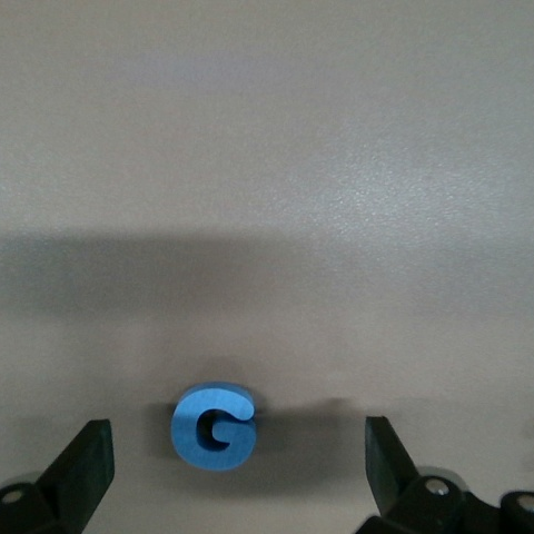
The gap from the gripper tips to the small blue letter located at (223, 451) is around 0.011 m.
